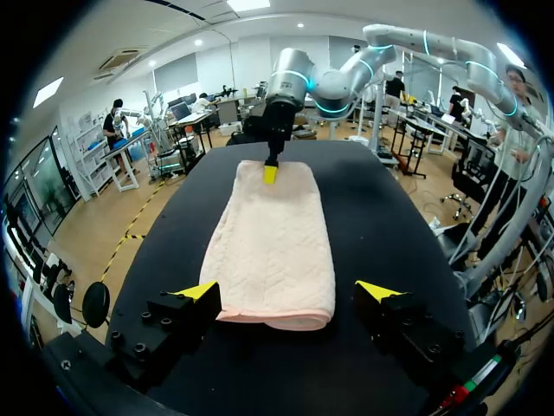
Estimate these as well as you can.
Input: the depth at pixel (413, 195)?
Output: 1545 mm
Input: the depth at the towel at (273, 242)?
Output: 298 mm
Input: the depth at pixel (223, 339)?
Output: 201 mm
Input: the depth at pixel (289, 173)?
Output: 404 mm
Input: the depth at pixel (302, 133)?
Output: 2017 mm
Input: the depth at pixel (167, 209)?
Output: 421 mm
